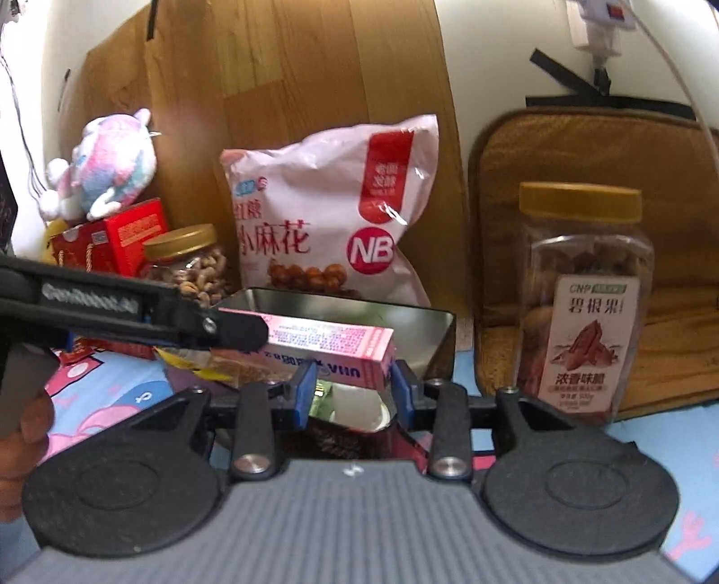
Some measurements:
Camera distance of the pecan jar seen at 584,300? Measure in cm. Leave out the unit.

16.1

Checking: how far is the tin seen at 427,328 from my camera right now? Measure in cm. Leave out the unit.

23.7

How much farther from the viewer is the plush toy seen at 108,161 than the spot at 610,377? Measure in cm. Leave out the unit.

15.8

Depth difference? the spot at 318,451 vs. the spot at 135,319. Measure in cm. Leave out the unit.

6.7

